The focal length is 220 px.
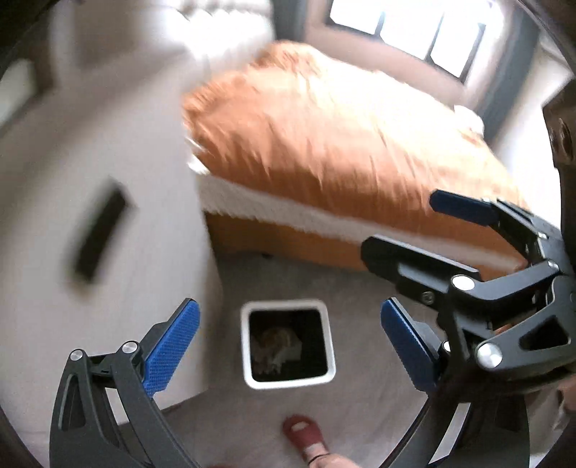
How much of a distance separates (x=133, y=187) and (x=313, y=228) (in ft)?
1.45

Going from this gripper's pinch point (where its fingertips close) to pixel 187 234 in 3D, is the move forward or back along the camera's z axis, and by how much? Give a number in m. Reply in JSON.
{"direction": "forward", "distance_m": 0.170}

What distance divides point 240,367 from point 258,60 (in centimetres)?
145.5

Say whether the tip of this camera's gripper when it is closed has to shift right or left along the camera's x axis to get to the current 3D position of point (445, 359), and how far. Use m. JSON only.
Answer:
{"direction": "right", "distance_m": 0.056}

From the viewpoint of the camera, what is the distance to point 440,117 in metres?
1.05

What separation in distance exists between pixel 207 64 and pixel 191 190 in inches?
20.06

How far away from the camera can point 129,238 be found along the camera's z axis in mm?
155

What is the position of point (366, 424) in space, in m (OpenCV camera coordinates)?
(0.297, 0.690, 0.583)

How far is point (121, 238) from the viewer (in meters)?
0.14

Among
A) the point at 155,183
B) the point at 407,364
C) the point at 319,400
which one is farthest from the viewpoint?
the point at 319,400

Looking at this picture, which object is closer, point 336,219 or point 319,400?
point 336,219

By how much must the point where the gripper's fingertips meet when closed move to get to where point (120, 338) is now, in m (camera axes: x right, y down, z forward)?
(-0.148, 0.051, 0.011)

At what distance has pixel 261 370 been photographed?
0.46m

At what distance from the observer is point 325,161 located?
1.580 feet

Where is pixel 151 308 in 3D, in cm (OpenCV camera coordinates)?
(-15.2, 7.5, 20.8)

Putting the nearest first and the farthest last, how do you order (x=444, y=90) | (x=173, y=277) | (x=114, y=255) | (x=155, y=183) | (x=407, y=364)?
1. (x=407, y=364)
2. (x=114, y=255)
3. (x=155, y=183)
4. (x=173, y=277)
5. (x=444, y=90)

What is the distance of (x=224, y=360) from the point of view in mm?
665

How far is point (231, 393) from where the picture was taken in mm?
605

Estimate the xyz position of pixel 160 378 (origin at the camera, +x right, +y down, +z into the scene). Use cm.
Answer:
(-4.8, 5.2, 6.2)

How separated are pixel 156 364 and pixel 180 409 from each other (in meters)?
0.77

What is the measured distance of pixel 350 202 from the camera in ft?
1.61

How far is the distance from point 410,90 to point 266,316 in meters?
1.94

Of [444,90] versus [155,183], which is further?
[444,90]

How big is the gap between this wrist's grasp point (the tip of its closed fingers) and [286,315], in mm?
435

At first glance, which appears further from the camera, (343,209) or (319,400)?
(319,400)

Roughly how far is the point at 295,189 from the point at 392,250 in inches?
16.18

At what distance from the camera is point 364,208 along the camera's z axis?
499mm
